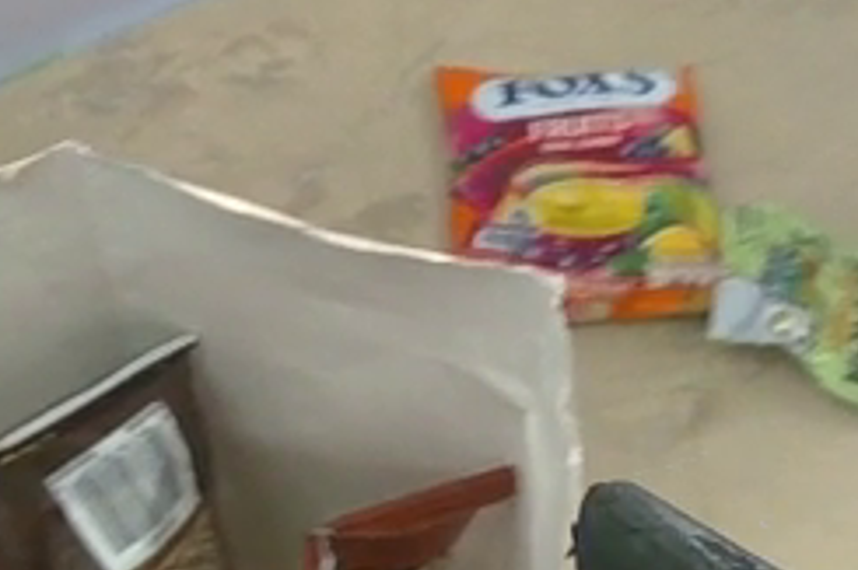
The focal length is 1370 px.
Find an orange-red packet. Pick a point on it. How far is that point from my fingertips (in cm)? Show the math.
Where the fingertips would meet: pixel (169, 517), depth ≈ 14.8 cm
Orange-red packet: pixel (583, 180), depth ≈ 63.9 cm
Ahead = object depth - fingertip depth = 63.9 - 14.8 = 49.1 cm
Right of the fingertips ≈ 16.6 cm
Down from the fingertips ≈ -7.5 cm
Straight-line distance = √(ahead² + right² + down²) = √(49.1² + 16.6² + (-7.5)²) = 52.4 cm
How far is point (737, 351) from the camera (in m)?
0.624
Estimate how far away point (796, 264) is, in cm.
61.2
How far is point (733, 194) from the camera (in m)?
0.671
